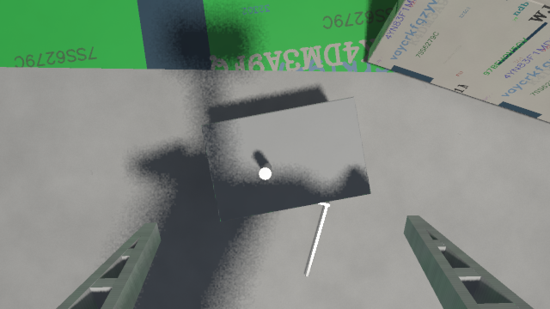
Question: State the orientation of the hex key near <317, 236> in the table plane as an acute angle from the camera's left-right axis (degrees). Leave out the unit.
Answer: 75

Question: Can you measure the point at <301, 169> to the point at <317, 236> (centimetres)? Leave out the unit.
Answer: 8.6

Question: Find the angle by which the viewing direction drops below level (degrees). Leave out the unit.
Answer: 87

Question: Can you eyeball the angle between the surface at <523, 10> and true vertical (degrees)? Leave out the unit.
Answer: 30

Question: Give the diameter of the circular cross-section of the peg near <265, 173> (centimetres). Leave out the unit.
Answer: 0.5

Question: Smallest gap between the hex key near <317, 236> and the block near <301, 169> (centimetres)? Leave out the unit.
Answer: 0.6

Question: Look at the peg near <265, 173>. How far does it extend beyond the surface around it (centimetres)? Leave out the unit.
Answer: 2.8

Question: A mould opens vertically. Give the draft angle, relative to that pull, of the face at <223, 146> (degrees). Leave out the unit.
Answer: 90

